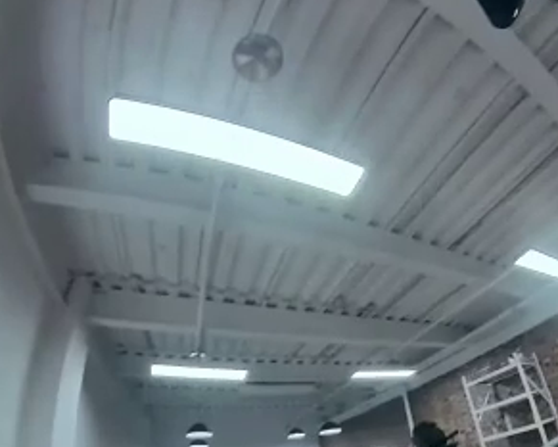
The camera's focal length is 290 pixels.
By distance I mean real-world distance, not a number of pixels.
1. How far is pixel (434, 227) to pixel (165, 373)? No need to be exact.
Taking depth into account, pixel (434, 227) and pixel (165, 373) are 3.4 m apart.
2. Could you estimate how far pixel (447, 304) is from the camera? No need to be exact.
From the viewpoint of this photo, pixel (447, 304) is 3.4 m away.
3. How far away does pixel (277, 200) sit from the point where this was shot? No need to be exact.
Judging by eye, pixel (277, 200) is 2.3 m from the camera.
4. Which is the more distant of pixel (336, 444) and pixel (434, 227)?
Depth comparison of pixel (336, 444) and pixel (434, 227): the farther is pixel (336, 444).
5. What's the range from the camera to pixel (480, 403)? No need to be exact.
Seen from the camera, pixel (480, 403) lies at a depth of 3.0 m.
